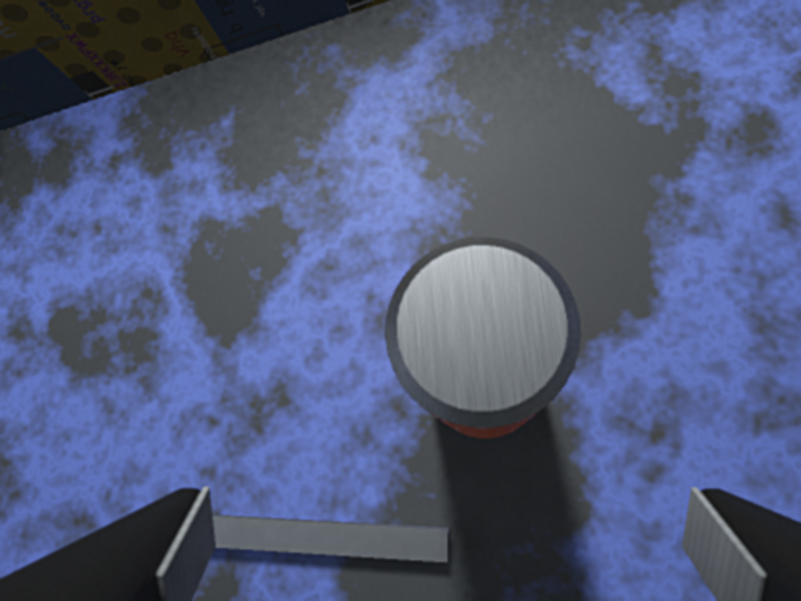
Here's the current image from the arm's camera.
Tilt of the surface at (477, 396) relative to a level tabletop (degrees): 0
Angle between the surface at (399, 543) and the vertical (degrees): 90
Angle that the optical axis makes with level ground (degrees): 74
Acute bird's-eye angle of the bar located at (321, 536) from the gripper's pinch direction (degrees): 2
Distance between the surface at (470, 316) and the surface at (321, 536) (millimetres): 163
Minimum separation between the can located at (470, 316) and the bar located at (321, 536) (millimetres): 42
